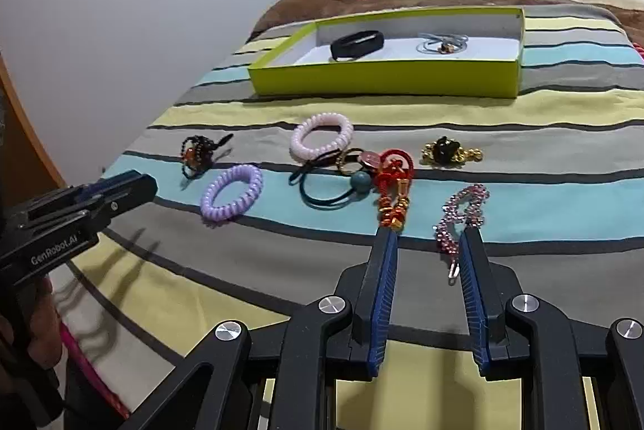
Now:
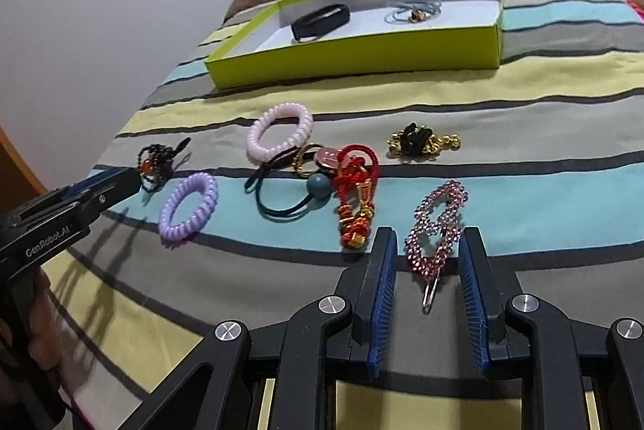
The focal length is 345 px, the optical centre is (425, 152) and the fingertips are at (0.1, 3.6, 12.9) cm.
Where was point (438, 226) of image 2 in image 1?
[464, 216]
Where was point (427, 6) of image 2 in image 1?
[455, 40]
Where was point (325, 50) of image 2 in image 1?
[362, 70]
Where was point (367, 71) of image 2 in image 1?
[401, 92]
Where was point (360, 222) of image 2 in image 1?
[399, 210]
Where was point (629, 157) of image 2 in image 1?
[623, 174]
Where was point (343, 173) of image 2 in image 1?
[384, 171]
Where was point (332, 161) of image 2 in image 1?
[374, 162]
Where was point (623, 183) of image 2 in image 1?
[619, 195]
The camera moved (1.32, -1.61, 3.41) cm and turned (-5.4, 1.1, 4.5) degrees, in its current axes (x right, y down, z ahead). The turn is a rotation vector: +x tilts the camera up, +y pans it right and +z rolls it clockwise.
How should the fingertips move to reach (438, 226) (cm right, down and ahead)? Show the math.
Same point in image 1: (464, 216)
Lens distortion: small
Without the rotation = (464, 216) rotated by (5.4, -1.1, -4.5) degrees = (460, 180)
Disparity in y = 180 - 226 = -46 px
Pixels from centre = 180 - 152 = 28 px
Depth = (focal length × move down - pixels from centre × move ahead) / disparity = (345 × (-1.61) - 28 × 3.41) / (-46) = (-555.45 - 95.48) / (-46) = -650.93 / (-46) = 14.2 cm
Right of the camera = (x - centre x) × depth / focal length = (438 - 425) × 14.2 / 345 = 0.5 cm
Down from the camera = (y - centre y) × depth / focal length = (226 - 152) × 14.2 / 345 = 3.0 cm
Offset = (right, down, depth) - fingertips = (0.5, 3.0, 14.2) - (0.1, 3.6, 12.9) = (0.4, -0.6, 1.3) cm
Is that point where the fingertips would close? maybe
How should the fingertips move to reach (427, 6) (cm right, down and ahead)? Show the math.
Same point in image 1: (455, 40)
Lens distortion: too large to triangulate
Depth by eye ≈ 32.1 cm
Right of the camera ≈ 0.2 cm
Down from the camera ≈ -14.5 cm
Offset = (right, down, depth) - fingertips = (0.2, -14.5, 32.1) - (0.1, 3.6, 12.9) = (0.1, -18.1, 19.2) cm
Is that point where the fingertips would close? no
